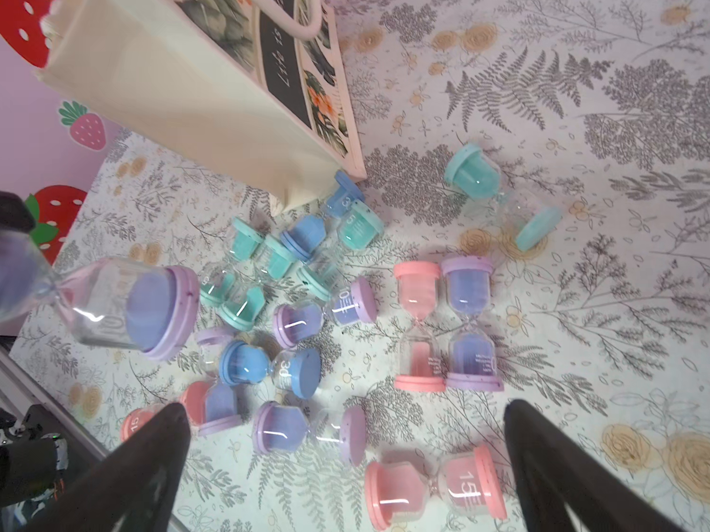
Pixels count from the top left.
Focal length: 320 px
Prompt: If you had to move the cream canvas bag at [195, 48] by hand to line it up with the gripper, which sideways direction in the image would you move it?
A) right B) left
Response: A

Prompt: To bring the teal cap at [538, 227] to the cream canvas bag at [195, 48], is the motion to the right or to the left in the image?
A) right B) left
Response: B

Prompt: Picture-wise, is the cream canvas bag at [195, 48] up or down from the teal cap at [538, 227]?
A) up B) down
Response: A

